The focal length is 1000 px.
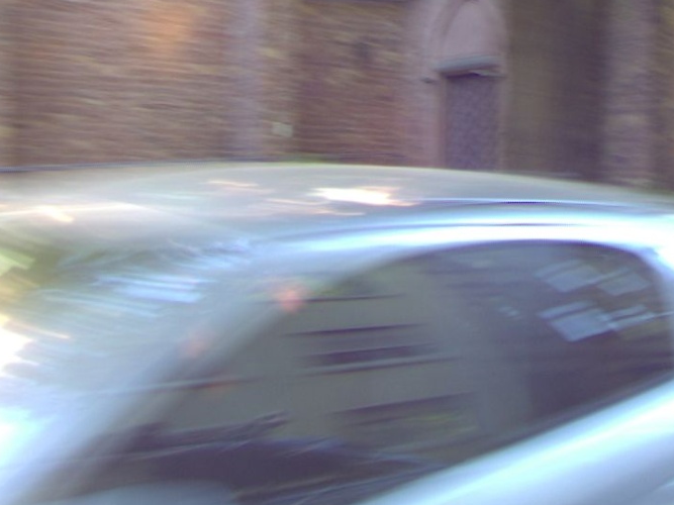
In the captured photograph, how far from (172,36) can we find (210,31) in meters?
0.74

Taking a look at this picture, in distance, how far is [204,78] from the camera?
1880 cm

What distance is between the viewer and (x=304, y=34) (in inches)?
778

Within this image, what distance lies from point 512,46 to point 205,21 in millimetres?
11262

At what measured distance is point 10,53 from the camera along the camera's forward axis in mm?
17161

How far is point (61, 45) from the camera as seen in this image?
57.5 ft

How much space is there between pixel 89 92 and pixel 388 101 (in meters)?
6.03

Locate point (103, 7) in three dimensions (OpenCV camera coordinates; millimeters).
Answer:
(-3902, -4051, 17842)

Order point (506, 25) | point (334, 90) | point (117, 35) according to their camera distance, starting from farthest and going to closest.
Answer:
point (334, 90), point (117, 35), point (506, 25)

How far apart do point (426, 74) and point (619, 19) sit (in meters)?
4.59

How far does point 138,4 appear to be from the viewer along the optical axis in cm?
1811

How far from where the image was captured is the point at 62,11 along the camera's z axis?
17483 millimetres

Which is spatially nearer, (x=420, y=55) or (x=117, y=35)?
(x=117, y=35)

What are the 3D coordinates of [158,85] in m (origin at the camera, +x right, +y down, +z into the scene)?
(-3.08, -2.86, 18.38)

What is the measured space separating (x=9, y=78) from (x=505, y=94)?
1106cm

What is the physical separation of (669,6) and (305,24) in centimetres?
712

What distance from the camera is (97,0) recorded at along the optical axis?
17.8 metres

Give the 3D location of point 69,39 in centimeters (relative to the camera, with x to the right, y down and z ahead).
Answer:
(-437, -345, 1753)

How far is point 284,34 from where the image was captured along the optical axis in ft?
59.7

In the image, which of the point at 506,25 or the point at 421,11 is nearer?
the point at 506,25

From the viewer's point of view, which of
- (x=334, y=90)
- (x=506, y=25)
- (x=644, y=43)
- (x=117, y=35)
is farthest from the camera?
(x=334, y=90)

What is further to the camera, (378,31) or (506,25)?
(378,31)

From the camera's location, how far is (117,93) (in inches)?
711
